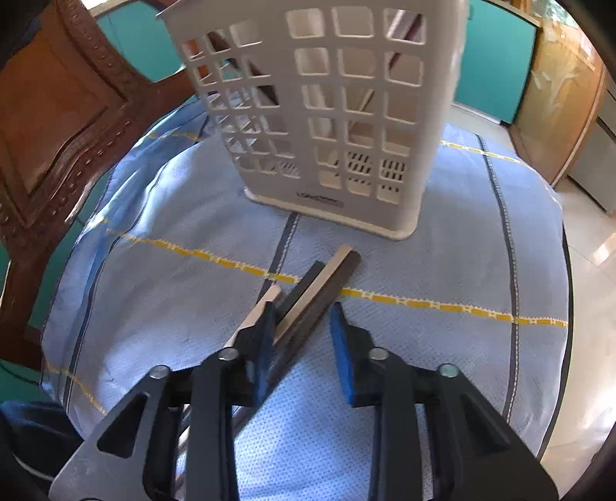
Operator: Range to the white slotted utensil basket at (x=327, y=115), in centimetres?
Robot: 9.3cm
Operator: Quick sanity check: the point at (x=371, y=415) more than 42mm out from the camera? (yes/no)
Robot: yes
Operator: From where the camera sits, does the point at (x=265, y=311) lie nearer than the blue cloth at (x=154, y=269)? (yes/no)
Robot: yes
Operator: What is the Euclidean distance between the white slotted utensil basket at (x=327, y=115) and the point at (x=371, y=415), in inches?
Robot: 5.7in
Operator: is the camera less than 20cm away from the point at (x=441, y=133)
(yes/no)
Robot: yes
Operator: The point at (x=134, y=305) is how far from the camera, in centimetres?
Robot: 14.0cm
